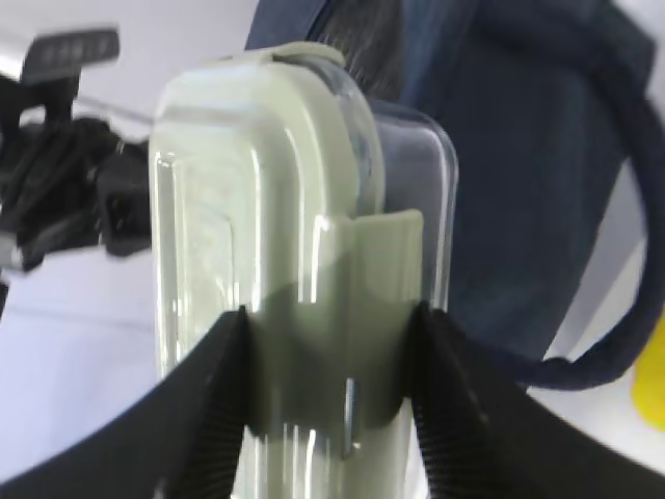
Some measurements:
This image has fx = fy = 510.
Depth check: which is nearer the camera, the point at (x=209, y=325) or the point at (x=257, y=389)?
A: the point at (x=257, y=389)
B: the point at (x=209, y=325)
A
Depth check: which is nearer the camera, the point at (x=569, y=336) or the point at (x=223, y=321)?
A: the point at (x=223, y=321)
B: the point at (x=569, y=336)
A
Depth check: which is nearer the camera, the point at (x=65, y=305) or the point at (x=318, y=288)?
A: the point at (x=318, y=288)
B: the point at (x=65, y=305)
A
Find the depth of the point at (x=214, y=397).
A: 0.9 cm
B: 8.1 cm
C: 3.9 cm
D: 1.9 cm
B
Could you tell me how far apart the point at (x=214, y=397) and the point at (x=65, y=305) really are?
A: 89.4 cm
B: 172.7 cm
A
